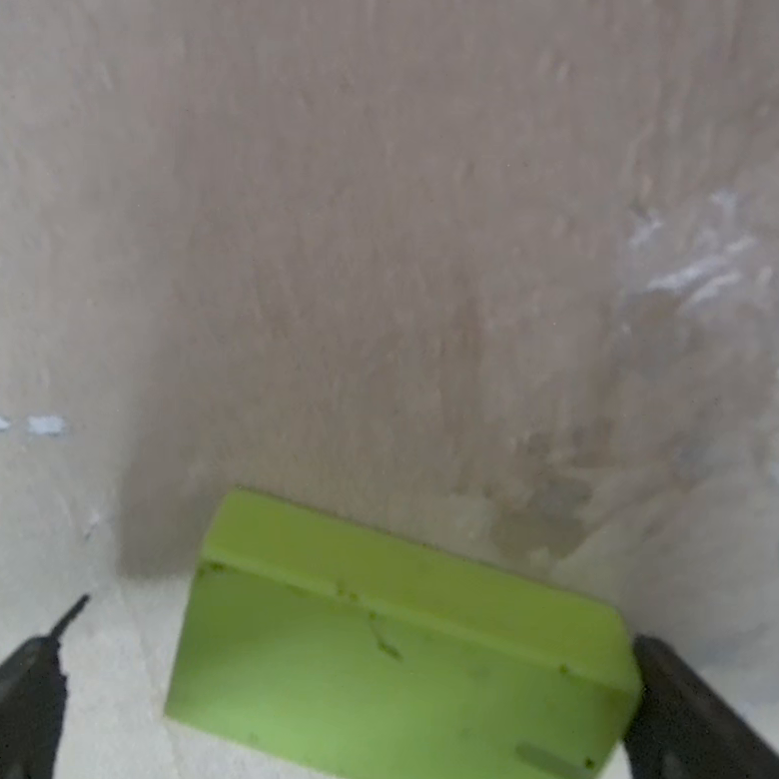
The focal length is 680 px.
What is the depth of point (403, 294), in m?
0.090
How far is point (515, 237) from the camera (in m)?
0.086
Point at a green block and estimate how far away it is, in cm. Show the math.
Pixel: (397, 666)
Opposite edges: (188, 600), (619, 738)
Apparent size = sqrt((619 - 188)^2 + (738 - 600)^2) = 453 px
Actual size ≈ 5.8 cm
Distance from the camera = focal length * actual size / apparent size = 680 * 5.8 / 453 = 8.7 cm
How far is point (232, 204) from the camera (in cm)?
9.0
